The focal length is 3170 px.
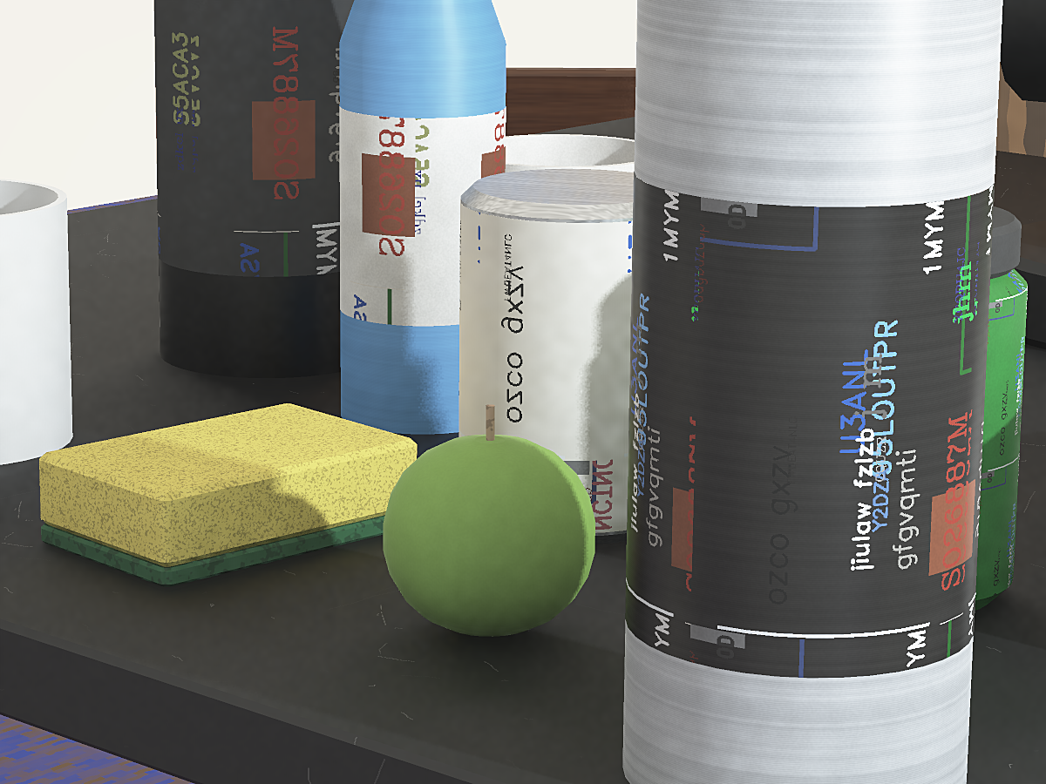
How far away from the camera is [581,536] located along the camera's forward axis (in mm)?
903

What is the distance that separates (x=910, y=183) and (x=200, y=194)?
524 mm

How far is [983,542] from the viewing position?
36.78 inches

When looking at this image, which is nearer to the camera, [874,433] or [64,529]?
[874,433]

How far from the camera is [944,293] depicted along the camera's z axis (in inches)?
29.56

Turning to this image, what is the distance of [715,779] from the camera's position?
2.544ft

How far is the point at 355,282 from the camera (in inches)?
44.98

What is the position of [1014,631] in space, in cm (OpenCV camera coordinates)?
(14.4, 7.0, 92.8)

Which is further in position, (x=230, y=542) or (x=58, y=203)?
(x=58, y=203)

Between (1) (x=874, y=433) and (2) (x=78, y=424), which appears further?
(2) (x=78, y=424)

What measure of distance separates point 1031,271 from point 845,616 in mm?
550

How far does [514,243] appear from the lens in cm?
98.8

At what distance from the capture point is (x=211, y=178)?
1.211 metres

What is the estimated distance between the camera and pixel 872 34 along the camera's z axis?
0.726m

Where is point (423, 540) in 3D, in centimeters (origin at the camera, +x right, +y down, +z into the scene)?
(-2.8, 4.2, 89.4)

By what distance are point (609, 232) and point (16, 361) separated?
0.233 m

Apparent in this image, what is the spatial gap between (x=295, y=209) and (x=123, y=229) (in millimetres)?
323
